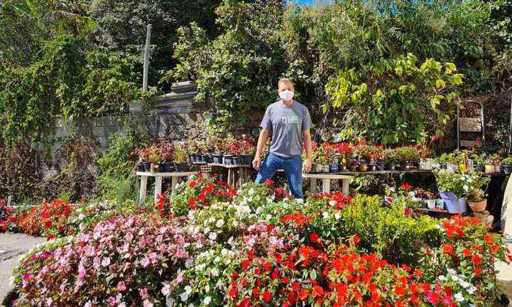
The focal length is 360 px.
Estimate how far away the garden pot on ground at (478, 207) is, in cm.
452.3
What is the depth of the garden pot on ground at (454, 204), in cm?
448.4
